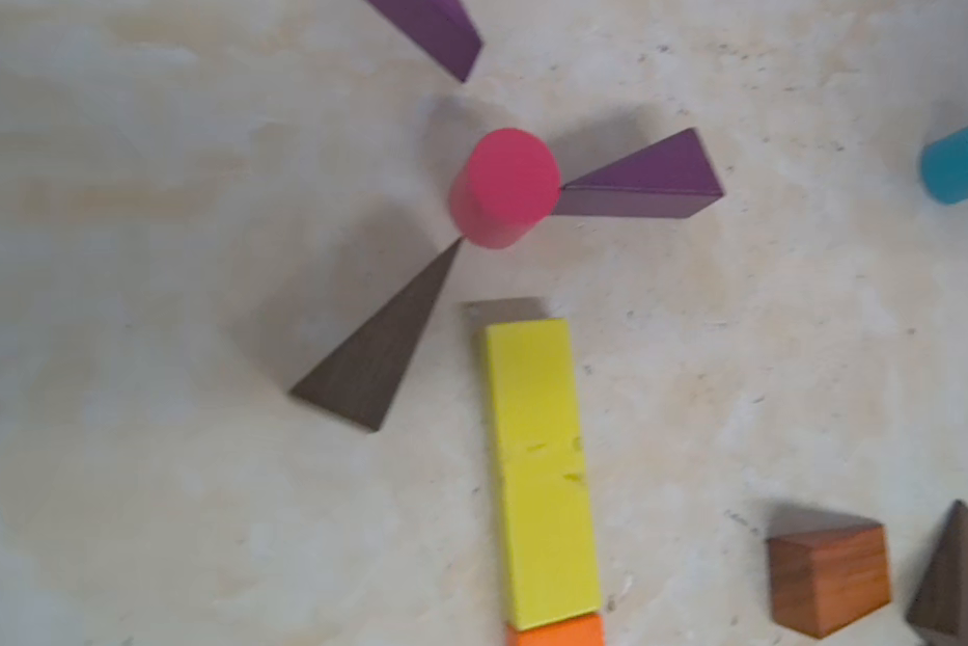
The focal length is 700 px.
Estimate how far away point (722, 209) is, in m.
0.28
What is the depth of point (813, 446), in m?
0.28
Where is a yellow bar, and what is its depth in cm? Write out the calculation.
Pixel: (531, 364)
Endpoints: (499, 478), (584, 470)
Apparent size = sqrt((584 - 499)^2 + (478 - 470)^2) = 85 px
Real size ≈ 2.7 cm
Distance = focal length * real size / apparent size = 700 * 2.7 / 85 = 22.2 cm
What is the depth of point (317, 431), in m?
0.21
